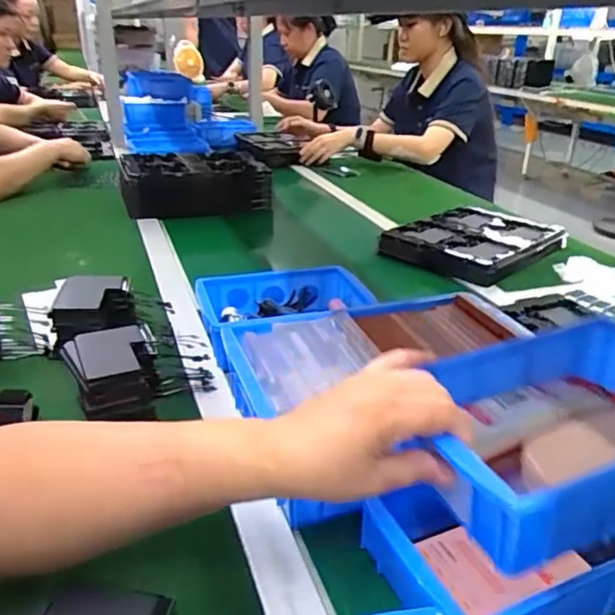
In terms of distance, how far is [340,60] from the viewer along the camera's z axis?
2629 mm

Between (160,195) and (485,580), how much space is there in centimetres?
100.5

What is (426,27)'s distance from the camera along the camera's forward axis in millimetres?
1671

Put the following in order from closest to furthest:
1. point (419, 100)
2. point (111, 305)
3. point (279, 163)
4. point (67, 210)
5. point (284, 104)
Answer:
point (111, 305)
point (67, 210)
point (279, 163)
point (419, 100)
point (284, 104)

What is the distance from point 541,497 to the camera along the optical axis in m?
0.28

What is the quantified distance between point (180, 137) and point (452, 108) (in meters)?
0.80

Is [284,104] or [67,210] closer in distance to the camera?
[67,210]

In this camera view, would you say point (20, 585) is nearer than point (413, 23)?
Yes

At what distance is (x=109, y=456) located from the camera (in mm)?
333

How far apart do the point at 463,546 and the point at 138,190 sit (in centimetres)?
99.1

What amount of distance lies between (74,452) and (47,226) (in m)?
0.87

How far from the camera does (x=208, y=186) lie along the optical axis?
3.939 feet

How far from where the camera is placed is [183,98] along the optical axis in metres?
1.99

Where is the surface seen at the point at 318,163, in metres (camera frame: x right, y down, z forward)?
(0.030, -0.415, 1.644)

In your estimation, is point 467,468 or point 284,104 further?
point 284,104

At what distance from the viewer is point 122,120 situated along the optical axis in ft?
6.17

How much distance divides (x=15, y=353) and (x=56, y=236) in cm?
44.2

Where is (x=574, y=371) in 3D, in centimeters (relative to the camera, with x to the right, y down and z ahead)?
(19.8, 4.7, 42.3)

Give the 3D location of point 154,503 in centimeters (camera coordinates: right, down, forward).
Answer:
(-8.8, 11.3, 32.8)

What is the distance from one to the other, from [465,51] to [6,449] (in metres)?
1.78

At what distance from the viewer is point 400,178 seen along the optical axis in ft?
5.15

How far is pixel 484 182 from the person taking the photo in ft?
6.24

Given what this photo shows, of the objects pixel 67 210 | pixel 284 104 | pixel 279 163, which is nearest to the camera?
pixel 67 210
